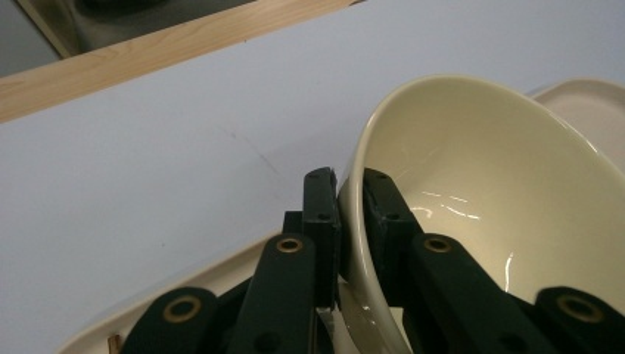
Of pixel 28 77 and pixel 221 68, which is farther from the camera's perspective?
pixel 28 77

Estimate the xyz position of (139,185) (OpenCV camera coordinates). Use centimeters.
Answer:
(-10.7, 0.5, 19.6)

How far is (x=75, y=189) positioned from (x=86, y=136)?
0.04 meters

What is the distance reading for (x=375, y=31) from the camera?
0.919 ft

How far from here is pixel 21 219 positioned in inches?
7.28

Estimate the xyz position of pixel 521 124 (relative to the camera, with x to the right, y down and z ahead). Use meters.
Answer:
(0.077, -0.019, 0.118)

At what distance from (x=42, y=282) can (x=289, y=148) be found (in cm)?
15.2

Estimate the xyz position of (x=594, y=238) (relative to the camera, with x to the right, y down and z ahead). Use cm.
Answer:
(9.3, 2.0, 10.5)

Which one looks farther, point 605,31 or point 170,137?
point 605,31

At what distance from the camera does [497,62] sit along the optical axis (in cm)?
25.4

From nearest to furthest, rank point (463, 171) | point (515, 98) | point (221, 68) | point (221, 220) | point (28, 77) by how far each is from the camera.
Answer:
point (515, 98) → point (463, 171) → point (221, 220) → point (221, 68) → point (28, 77)

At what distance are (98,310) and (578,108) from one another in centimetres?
31.9

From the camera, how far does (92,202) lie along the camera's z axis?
0.623ft

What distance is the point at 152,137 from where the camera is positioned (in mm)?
218

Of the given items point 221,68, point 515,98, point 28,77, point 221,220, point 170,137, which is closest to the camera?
point 515,98

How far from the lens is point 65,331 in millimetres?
151

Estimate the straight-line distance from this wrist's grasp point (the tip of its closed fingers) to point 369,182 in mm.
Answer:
23

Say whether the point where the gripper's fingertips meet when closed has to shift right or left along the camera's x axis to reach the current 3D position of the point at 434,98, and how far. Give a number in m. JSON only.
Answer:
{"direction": "right", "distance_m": 0.034}

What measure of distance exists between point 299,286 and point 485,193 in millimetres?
114

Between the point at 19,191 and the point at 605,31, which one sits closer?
the point at 19,191

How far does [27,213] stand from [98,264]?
0.205ft

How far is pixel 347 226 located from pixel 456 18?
0.940 feet

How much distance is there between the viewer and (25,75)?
28.9 centimetres

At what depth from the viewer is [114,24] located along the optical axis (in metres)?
1.36

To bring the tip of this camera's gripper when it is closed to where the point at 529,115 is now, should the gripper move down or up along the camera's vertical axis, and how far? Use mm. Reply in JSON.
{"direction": "up", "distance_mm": 30}

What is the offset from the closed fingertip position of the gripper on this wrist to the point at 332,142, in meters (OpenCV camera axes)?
(0.003, -0.030, 0.098)

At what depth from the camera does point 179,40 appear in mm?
317
